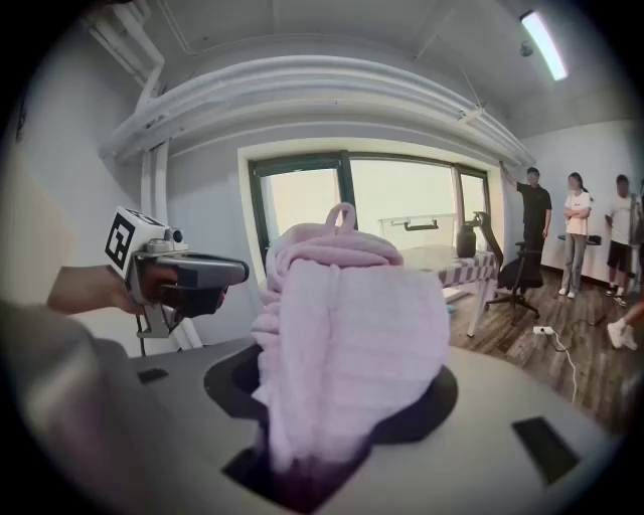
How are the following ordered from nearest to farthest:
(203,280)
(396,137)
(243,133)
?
1. (203,280)
2. (243,133)
3. (396,137)

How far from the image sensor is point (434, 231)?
2.166ft

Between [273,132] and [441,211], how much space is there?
6.944 ft

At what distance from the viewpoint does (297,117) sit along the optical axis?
977 millimetres

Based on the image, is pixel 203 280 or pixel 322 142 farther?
pixel 322 142

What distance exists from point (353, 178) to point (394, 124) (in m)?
0.676

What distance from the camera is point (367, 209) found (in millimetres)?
1529

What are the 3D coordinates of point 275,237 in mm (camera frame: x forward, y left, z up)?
(1440, 478, 173)

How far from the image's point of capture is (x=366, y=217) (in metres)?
1.543

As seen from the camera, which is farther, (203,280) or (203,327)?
(203,327)

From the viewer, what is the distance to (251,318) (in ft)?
3.914

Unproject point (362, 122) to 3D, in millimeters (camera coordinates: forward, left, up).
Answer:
(1049, -336, 1161)

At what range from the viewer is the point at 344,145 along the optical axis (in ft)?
3.909

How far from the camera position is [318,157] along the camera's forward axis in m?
1.295

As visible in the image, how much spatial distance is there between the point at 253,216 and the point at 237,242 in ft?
1.058

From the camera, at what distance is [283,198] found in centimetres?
138.9

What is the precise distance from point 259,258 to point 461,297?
2465mm

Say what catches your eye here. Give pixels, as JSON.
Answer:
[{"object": "garment", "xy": [347, 332]}]
